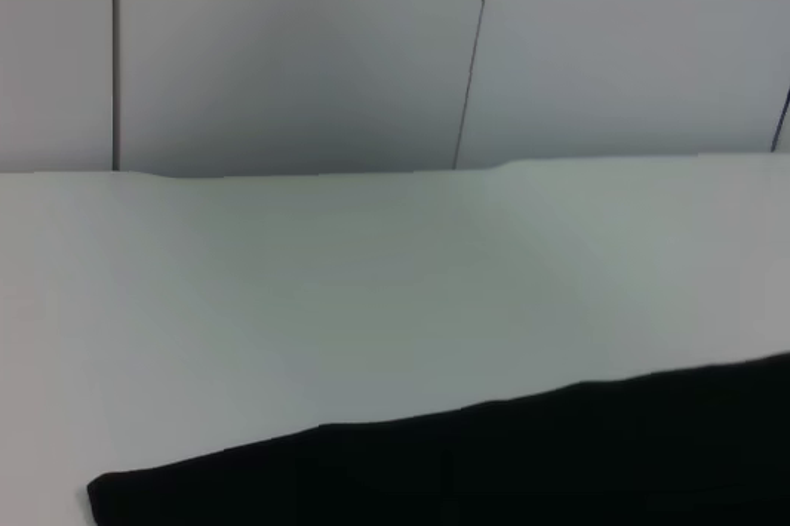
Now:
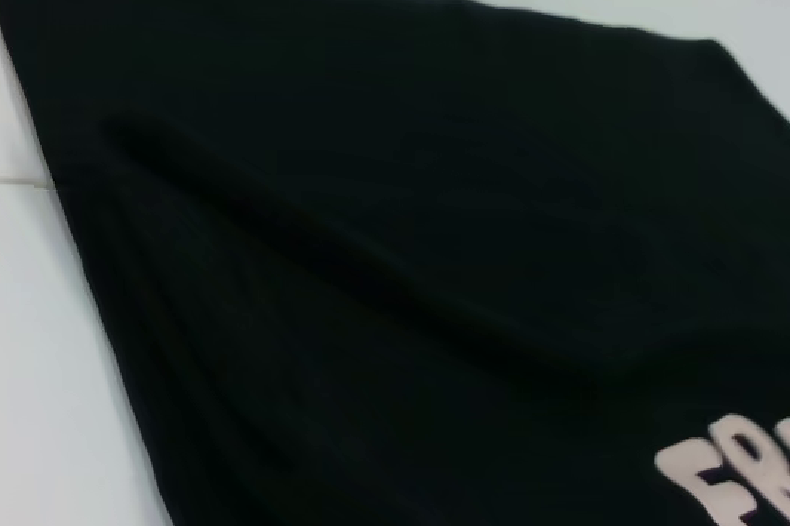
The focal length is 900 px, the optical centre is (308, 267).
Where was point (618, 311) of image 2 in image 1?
out of view
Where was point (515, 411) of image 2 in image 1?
out of view
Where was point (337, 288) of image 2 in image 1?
out of view
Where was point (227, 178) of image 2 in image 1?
out of view
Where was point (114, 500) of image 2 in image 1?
out of view
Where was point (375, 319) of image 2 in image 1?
out of view
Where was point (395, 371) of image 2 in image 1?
out of view
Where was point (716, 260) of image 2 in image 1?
out of view
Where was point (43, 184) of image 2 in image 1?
out of view
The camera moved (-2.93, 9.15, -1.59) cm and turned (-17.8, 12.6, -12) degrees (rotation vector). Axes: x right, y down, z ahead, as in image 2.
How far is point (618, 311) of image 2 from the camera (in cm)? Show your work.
Match in image 1: out of view, so can't triangulate
Depth: about 37.0 cm
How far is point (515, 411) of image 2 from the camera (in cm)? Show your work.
Match in image 1: out of view, so can't triangulate
Depth: about 30.9 cm
